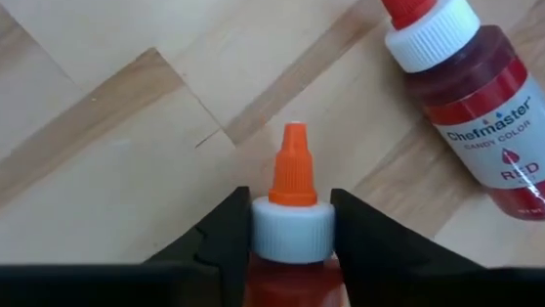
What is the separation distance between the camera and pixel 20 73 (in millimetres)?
88

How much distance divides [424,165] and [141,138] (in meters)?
0.12

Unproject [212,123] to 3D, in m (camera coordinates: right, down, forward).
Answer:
(-0.021, -0.010, 0.108)

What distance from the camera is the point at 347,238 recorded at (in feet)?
0.29

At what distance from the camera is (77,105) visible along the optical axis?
0.307ft

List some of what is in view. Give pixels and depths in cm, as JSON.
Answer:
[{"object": "orange bottle", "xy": [292, 226], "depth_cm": 8.9}, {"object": "red bottle", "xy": [481, 97], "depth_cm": 10.8}]

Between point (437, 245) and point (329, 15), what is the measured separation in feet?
0.29

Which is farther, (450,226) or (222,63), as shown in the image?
(450,226)

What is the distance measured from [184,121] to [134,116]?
0.61 inches

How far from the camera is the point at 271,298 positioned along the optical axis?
0.09m

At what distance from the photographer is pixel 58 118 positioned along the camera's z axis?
9.2 cm

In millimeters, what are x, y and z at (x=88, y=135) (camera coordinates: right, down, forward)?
(-57, -6, 95)

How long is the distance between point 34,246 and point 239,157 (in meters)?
0.07

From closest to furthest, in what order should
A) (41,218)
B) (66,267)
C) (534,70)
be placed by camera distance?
1. (66,267)
2. (41,218)
3. (534,70)

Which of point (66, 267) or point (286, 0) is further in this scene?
point (286, 0)

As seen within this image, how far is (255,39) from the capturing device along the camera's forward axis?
0.11 meters

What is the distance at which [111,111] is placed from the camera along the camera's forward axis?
0.10 meters

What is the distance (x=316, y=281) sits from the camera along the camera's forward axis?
0.298 feet
